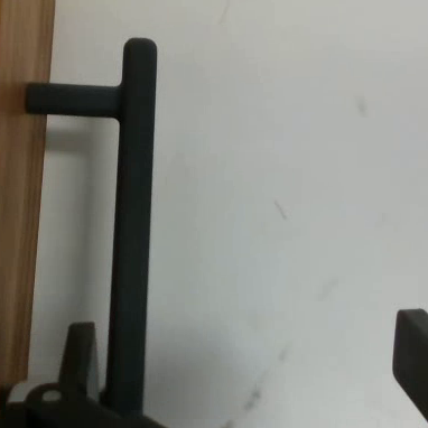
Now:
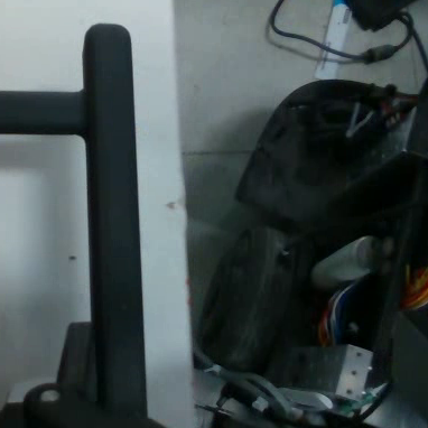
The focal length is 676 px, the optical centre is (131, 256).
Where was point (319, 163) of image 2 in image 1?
out of view
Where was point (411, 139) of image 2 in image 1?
out of view
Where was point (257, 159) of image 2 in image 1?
out of view
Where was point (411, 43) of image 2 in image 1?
out of view
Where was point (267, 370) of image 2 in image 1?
out of view
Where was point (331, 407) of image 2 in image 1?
out of view
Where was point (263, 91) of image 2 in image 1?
out of view
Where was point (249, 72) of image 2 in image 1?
out of view
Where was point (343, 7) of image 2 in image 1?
out of view
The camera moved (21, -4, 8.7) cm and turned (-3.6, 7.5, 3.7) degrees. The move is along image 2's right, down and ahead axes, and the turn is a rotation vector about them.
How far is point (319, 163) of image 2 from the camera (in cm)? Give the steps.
Same point in image 1: out of view, so can't triangulate
Estimated depth ≈ 66.7 cm
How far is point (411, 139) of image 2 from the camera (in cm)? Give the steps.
Same point in image 1: out of view, so can't triangulate
Estimated depth ≈ 52.7 cm
